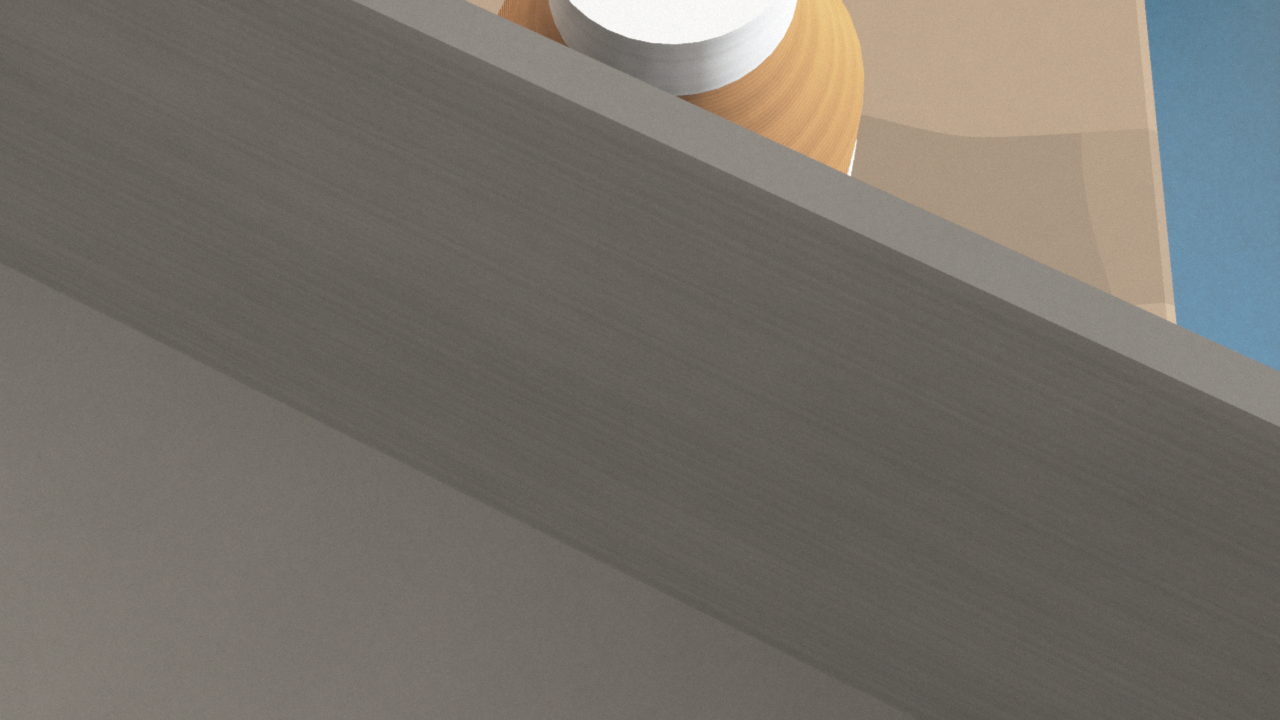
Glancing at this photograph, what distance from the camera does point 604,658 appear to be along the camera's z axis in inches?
13.60

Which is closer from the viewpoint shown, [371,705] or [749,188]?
[749,188]

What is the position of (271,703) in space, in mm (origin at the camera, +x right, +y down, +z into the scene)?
(-57, 53, 344)

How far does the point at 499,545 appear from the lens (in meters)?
0.352

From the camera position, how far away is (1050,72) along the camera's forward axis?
0.382 metres

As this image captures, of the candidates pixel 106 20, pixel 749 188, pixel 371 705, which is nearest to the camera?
pixel 749 188

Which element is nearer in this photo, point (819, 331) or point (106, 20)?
point (819, 331)

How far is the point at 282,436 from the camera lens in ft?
1.176

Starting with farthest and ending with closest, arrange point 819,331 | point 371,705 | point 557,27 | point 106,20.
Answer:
point 371,705, point 557,27, point 106,20, point 819,331

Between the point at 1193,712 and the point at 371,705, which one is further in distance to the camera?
the point at 371,705

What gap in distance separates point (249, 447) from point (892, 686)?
0.110 m

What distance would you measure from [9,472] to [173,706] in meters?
0.048

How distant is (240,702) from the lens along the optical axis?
34.4 centimetres

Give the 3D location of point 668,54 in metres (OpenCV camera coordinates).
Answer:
(0.003, -0.034, 0.250)

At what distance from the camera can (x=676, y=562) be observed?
326 mm

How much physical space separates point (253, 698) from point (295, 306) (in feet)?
0.246

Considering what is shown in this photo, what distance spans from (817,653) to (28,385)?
0.446ft

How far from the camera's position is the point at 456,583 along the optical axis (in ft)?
1.148

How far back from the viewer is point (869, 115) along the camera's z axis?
14.94 inches

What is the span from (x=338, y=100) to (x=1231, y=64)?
0.923 metres

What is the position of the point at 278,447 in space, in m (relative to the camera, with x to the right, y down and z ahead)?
(-0.058, 0.014, 0.358)

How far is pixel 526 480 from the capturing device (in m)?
0.326

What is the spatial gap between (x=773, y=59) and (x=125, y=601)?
149 millimetres
